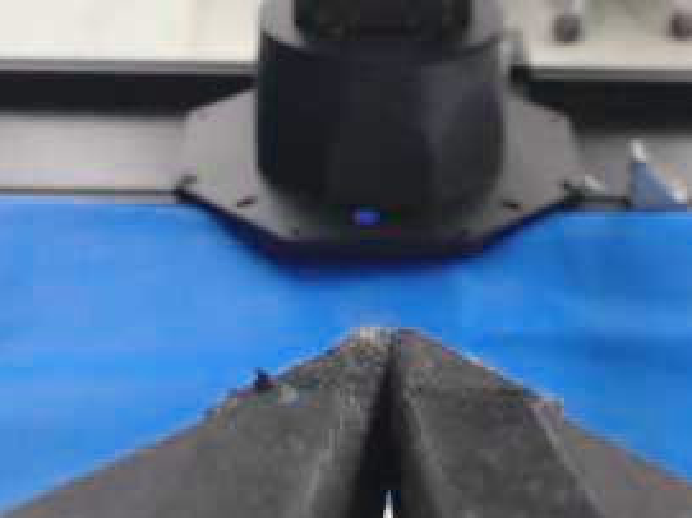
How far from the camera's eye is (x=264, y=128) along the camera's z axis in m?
0.807

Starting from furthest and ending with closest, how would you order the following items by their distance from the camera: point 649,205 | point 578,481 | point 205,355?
point 649,205 > point 205,355 > point 578,481

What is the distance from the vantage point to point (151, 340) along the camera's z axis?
0.707m

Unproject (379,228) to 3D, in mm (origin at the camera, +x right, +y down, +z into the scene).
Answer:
(16, -15, 774)

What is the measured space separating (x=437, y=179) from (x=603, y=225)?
86 millimetres

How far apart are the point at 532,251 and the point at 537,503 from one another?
683 millimetres

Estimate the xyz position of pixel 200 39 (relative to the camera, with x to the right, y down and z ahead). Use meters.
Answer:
(-0.290, -0.438, 3.269)

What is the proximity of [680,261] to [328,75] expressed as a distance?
18.8cm

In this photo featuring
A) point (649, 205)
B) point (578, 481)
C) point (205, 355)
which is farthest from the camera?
point (649, 205)

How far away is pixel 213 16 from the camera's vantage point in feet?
11.110

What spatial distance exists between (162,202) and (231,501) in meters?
0.729

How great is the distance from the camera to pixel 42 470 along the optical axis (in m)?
0.624

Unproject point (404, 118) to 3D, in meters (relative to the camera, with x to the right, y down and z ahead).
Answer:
(0.027, -0.066, 0.762)

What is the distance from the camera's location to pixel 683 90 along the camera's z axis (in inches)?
36.91

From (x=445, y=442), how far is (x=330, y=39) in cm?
65.8

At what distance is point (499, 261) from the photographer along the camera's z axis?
0.767m

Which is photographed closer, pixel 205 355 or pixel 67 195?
pixel 205 355

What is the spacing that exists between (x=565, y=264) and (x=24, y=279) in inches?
9.93

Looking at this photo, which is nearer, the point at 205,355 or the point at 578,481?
the point at 578,481

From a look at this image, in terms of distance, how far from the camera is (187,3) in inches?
135.63

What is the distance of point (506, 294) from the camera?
74.0 centimetres

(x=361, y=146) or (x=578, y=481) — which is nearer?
(x=578, y=481)

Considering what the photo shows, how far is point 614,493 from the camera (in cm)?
9.7
